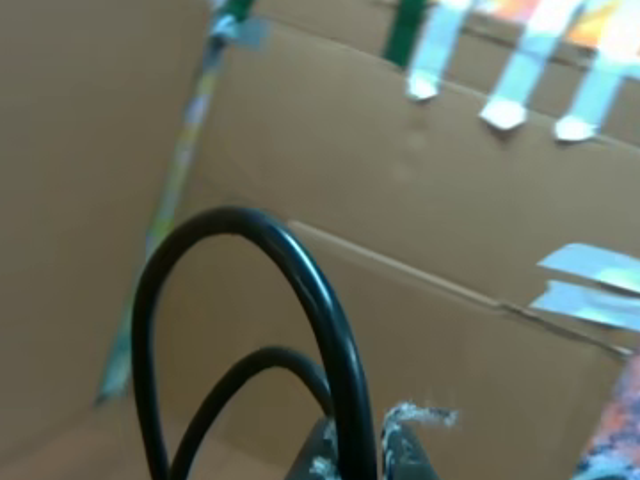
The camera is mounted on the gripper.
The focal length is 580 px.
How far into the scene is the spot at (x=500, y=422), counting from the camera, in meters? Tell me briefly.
Approximately 0.942 m.
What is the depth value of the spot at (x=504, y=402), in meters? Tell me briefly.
About 0.935 m.
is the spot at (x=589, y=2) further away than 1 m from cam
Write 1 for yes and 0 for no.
0
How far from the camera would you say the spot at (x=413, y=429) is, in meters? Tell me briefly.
That's 0.989 m.
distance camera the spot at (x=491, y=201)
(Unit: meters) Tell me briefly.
Around 0.898 m.
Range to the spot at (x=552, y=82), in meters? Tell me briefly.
That's 0.851 m.
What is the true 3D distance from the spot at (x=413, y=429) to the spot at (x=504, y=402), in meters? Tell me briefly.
I'd say 0.164 m.
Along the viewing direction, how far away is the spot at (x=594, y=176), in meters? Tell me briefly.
Maybe 0.847 m.
